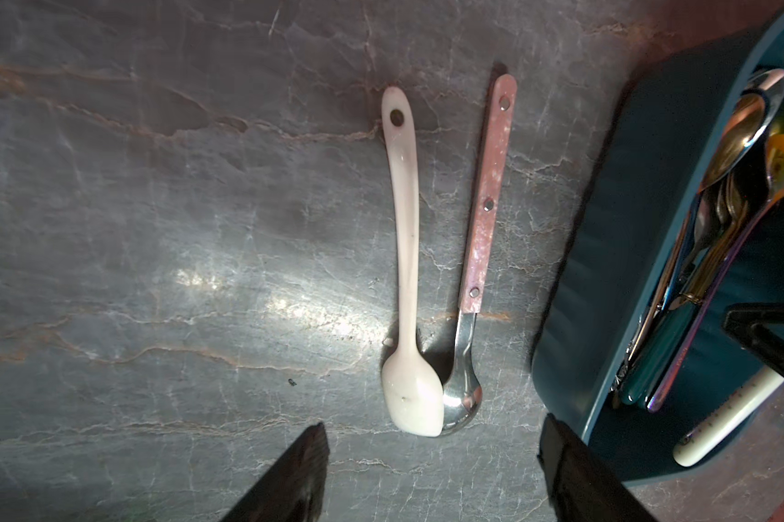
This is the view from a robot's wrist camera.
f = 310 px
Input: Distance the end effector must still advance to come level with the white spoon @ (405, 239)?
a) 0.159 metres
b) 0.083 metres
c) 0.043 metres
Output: b
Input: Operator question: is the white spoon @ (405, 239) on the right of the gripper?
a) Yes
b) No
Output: b
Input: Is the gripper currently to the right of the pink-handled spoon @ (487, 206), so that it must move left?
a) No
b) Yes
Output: a
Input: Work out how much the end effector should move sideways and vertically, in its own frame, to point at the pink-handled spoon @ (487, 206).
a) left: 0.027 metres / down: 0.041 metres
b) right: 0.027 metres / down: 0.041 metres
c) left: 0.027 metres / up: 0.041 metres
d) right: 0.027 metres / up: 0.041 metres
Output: d
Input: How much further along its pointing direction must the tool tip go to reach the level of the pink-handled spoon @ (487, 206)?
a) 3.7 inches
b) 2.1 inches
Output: a
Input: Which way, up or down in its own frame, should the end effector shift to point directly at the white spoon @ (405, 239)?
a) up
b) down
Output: a
